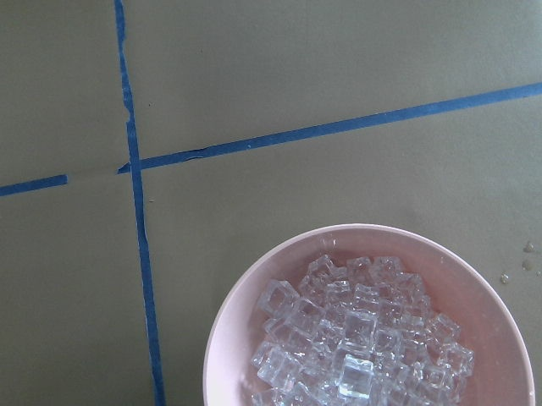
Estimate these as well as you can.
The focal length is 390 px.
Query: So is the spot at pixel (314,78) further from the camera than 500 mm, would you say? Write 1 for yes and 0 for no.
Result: 0
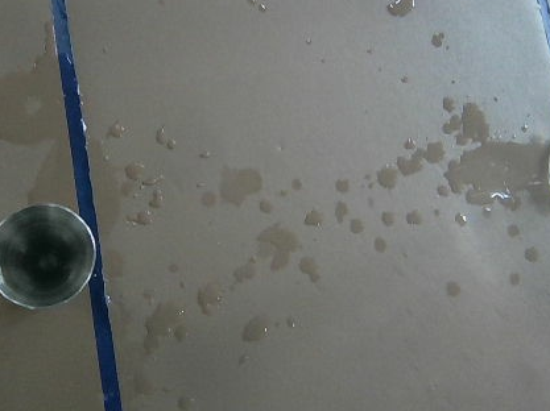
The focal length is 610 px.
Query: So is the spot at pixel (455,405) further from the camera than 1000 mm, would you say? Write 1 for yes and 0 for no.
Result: 0
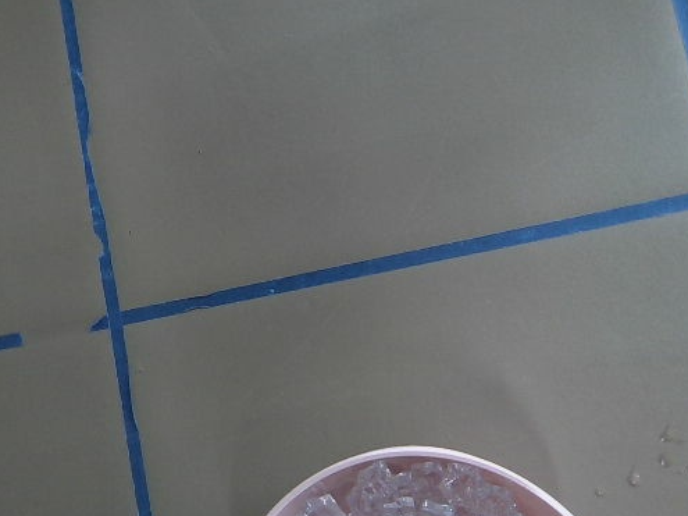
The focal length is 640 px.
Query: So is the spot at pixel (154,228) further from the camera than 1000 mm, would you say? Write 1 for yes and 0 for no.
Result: 0
